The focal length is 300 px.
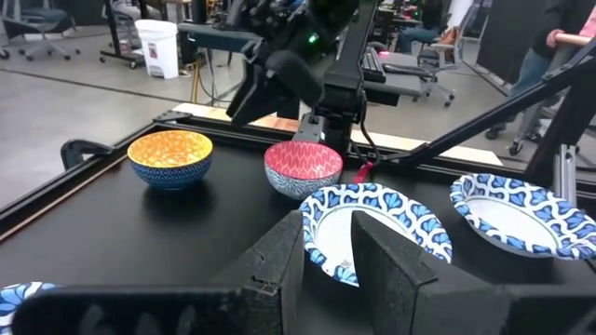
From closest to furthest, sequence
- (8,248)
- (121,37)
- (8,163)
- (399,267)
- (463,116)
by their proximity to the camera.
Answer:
(399,267) → (8,248) → (8,163) → (463,116) → (121,37)

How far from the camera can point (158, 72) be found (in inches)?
149.62

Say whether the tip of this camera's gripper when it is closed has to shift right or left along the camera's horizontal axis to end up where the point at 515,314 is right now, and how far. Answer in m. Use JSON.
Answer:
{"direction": "right", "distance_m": 0.016}

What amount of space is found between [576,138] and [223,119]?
2.132ft

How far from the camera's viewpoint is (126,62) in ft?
13.548

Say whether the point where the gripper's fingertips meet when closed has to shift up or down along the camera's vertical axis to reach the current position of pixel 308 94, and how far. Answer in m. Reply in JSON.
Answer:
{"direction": "up", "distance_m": 0.095}

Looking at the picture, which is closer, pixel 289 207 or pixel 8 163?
pixel 289 207

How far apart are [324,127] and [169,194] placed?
0.292m

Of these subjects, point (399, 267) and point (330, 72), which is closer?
point (399, 267)

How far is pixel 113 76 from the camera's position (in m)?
3.602

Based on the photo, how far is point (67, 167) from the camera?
0.495m

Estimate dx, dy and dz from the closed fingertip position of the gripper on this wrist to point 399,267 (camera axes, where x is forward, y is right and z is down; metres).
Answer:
(-0.043, 0.012, 0.003)

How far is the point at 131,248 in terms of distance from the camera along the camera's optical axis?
354mm

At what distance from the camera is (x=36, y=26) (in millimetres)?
3972

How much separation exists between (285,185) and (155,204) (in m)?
0.186

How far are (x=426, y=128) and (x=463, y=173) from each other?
2.670 m

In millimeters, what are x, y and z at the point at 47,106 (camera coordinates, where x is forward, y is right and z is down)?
(2715, -2303, -583)

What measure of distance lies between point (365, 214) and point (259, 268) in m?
0.049

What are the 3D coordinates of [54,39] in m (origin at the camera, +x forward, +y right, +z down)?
(4.665, -3.852, -2.050)

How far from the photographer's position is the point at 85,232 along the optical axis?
370 millimetres

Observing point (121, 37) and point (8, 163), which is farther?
point (121, 37)

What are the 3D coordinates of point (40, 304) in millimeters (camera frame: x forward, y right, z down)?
(34, -30, 16)

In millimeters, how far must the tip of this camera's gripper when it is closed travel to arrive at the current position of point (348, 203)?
330

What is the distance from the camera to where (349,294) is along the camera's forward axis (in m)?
0.329

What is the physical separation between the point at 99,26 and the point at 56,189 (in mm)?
6109

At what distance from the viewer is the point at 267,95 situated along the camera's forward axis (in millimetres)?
337

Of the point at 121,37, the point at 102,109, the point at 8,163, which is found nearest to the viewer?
the point at 8,163
